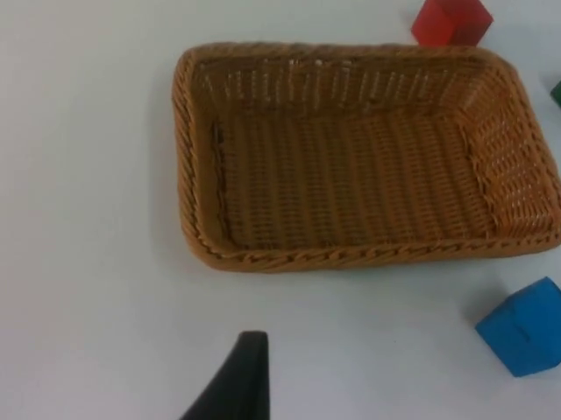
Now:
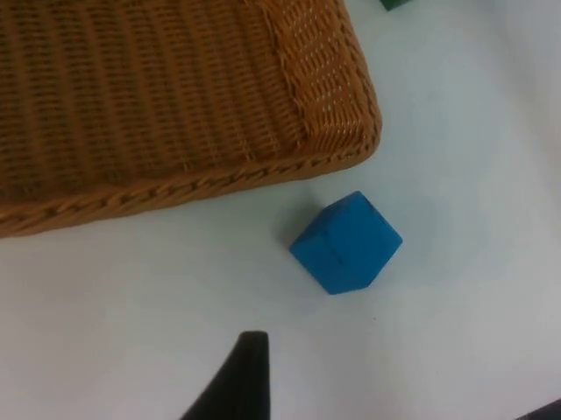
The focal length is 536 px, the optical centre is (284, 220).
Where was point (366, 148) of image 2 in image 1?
[556, 236]
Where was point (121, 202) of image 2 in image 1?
[339, 257]
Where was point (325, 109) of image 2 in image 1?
[515, 204]
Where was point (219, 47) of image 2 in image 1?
[419, 152]
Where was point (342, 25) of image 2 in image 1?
[533, 134]
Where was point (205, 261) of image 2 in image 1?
[397, 325]
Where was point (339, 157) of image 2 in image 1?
[529, 242]
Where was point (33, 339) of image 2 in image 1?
hidden
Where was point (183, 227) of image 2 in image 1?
[379, 294]
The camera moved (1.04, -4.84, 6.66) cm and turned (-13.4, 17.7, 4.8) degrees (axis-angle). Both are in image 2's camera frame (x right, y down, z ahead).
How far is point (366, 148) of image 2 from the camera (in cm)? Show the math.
In image 1: (556, 236)
Lens distortion: small
With the camera's turn undone = (556, 236) rotated by (13.4, -17.7, -4.8) degrees = (370, 98)
Disparity in y = 98 − 148 = -50 px
Pixels from centre = 98 − 220 = -122 px
Depth = (focal length × move down − pixels from centre × move ahead) ÷ disparity = (536 × (-4.84) − (-122) × 6.66) ÷ (-50) = (-2594.24 − (-812.52)) ÷ (-50) = -1781.72 ÷ (-50) = 35.6 cm
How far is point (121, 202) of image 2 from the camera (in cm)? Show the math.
In image 1: (339, 257)
Lens distortion: small
With the camera's turn undone = (339, 257) rotated by (13.4, -17.7, -4.8) degrees = (168, 132)
Disparity in y = 132 − 202 = -70 px
Pixels from centre = 132 − 220 = -88 px
Depth = (focal length × move down − pixels from centre × move ahead) ÷ disparity = (536 × (-4.84) − (-88) × 6.66) ÷ (-70) = (-2594.24 − (-586.08)) ÷ (-70) = -2008.16 ÷ (-70) = 28.7 cm
